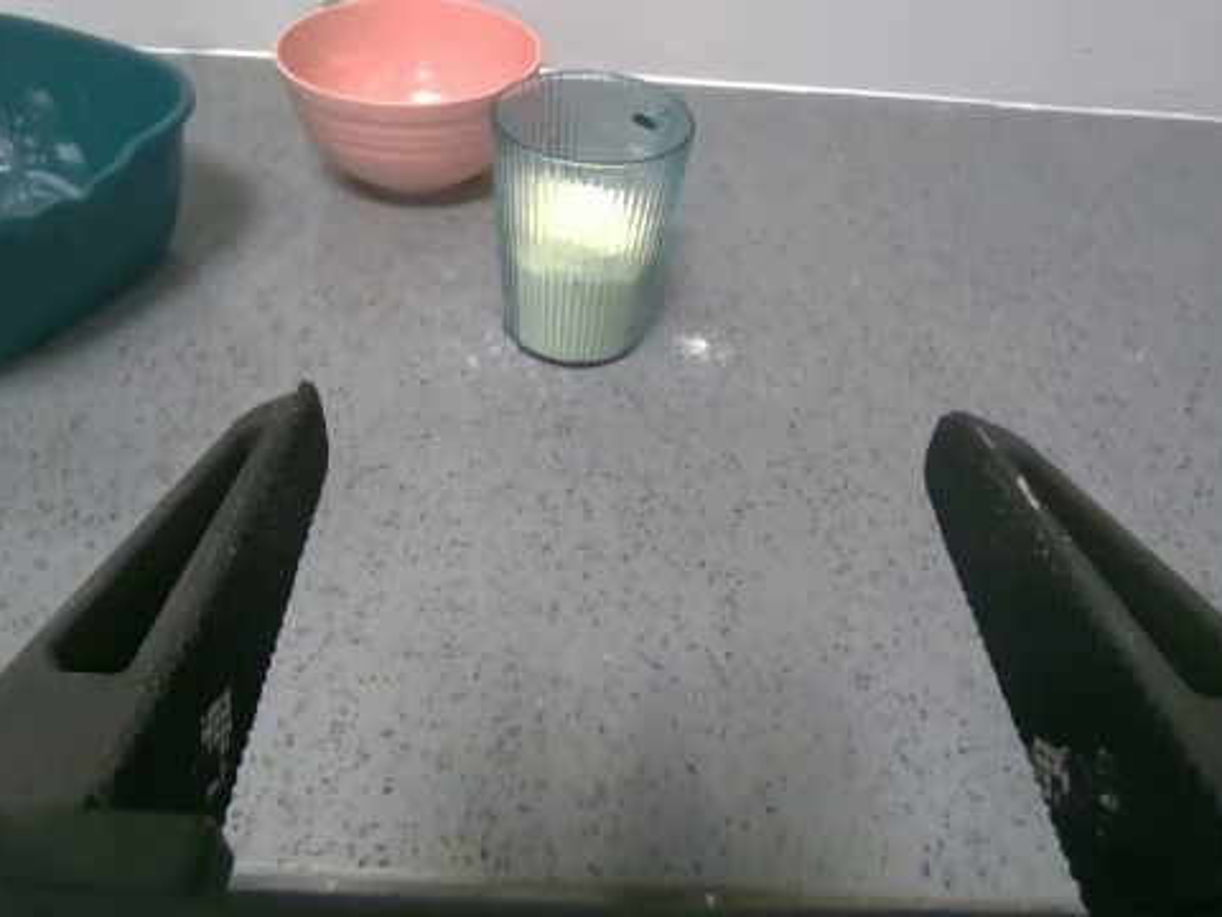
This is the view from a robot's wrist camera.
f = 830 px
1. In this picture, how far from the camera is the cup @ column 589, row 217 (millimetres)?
Approximately 329 mm
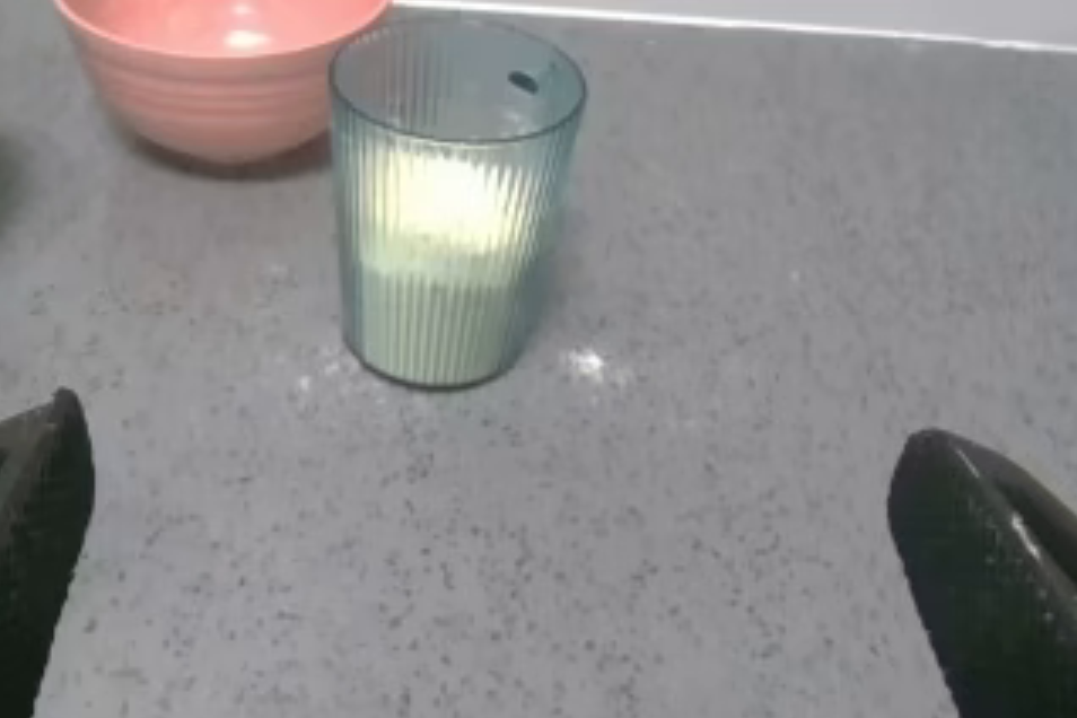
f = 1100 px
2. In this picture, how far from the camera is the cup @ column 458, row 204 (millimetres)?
Approximately 348 mm
